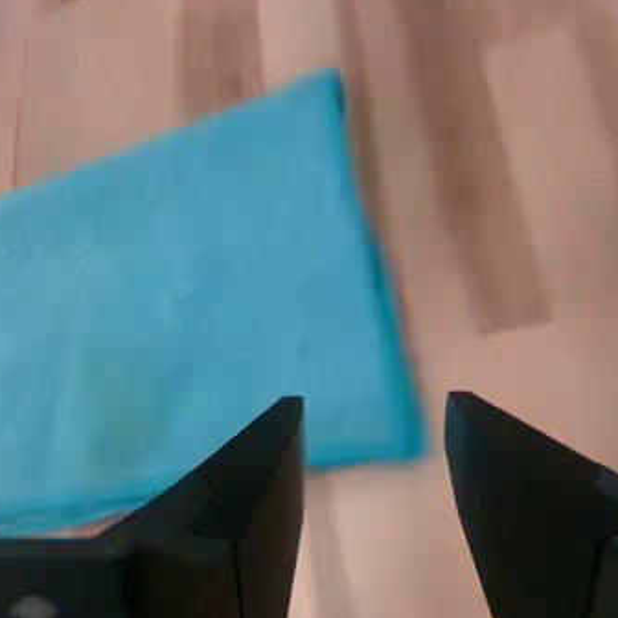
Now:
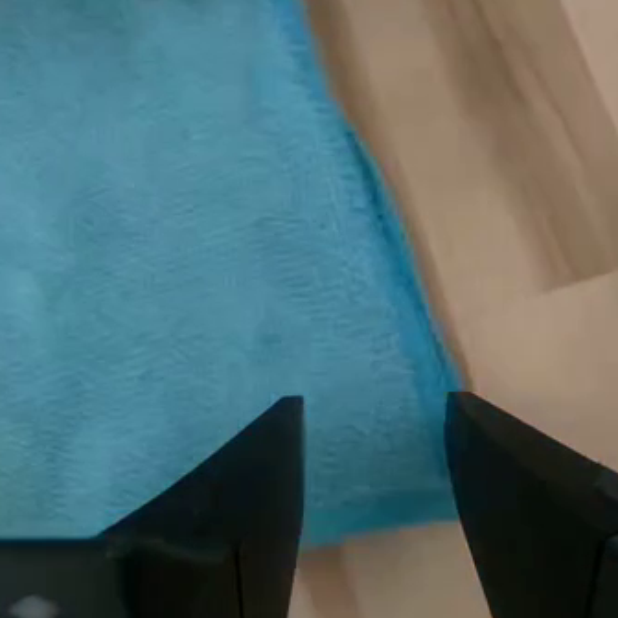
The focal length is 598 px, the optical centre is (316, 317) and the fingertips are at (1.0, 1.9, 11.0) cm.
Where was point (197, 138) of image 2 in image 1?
[281, 222]
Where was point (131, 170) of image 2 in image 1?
[240, 237]
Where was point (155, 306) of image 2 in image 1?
[242, 321]
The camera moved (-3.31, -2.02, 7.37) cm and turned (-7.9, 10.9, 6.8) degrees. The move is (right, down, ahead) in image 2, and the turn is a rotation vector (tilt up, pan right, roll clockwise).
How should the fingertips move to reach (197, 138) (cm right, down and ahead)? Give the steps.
In image 1: (281, 222)
Lens distortion: small
Without the rotation = (281, 222) rotated by (7.9, -10.9, -6.8) degrees = (144, 143)
Disparity in x = 144 - 197 = -53 px
Pixels from centre = 144 - 316 = -172 px
Depth = (focal length · move right - pixels from centre · move ahead) / disparity = (598 · (-3.31) - (-172) · 7.37) / (-53) = (-1979.38 - (-1267.64)) / (-53) = -711.74 / (-53) = 13.4 cm
Right of the camera = (x - centre x) · depth / focal length = (197 - 316) · 13.4 / 598 = -2.7 cm
Down from the camera = (y - centre y) · depth / focal length = (138 - 317) · 13.4 / 598 = -4.0 cm
From the fingertips = (right, down, depth) - fingertips = (-2.7, -4.0, 13.4) - (1.0, 1.9, 11.0) = (-3.7, -5.9, 2.4) cm
Between the fingers? no
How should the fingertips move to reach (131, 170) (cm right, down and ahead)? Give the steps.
In image 1: (240, 237)
Lens distortion: small
Without the rotation = (240, 237) rotated by (7.9, -10.9, -6.8) degrees = (101, 163)
Disparity in x = 101 - 131 = -30 px
Pixels from centre = 101 - 316 = -215 px
Depth = (focal length · move right - pixels from centre · move ahead) / disparity = (598 · (-3.31) - (-215) · 7.37) / (-30) = (-1979.38 - (-1584.55)) / (-30) = -394.83 / (-30) = 13.2 cm
Right of the camera = (x - centre x) · depth / focal length = (131 - 316) · 13.2 / 598 = -4.1 cm
Down from the camera = (y - centre y) · depth / focal length = (170 - 317) · 13.2 / 598 = -3.2 cm
From the fingertips = (right, down, depth) - fingertips = (-4.1, -3.2, 13.2) - (1.0, 1.9, 11.0) = (-5.1, -5.1, 2.2) cm
Between the fingers? no
